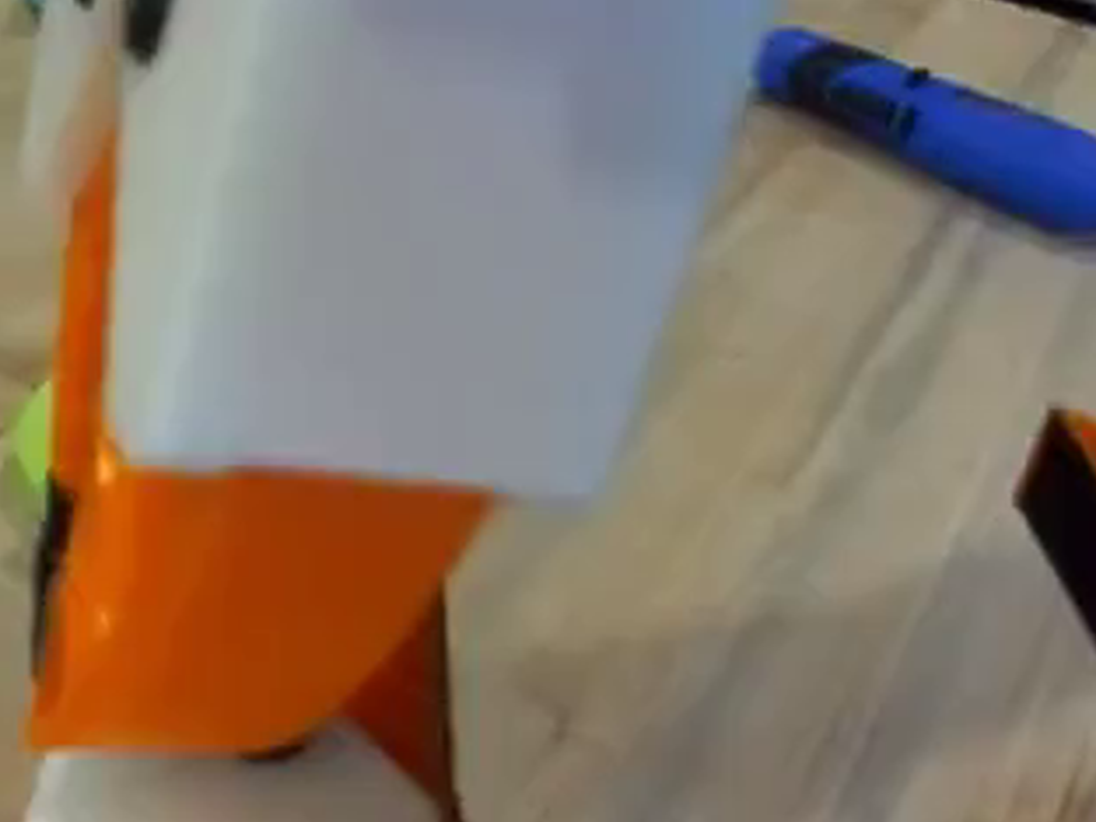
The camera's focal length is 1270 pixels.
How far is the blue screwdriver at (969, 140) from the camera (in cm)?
58.1
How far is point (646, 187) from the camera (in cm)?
8.7
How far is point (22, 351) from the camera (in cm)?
46.0
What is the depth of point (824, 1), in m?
0.820
